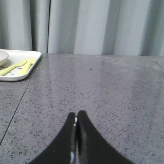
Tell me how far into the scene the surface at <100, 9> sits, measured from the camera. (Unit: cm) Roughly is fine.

Roughly 65 cm.

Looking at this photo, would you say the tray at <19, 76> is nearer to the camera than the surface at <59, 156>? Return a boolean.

False

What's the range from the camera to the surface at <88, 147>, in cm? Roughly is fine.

Somewhere near 7 cm.

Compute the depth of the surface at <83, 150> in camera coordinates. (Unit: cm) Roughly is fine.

The camera is 7 cm from the surface at <83, 150>.

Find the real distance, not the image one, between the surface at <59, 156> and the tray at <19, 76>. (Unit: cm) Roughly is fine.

Estimated: 36 cm.

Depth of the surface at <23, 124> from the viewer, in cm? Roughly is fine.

Depth: 26 cm.

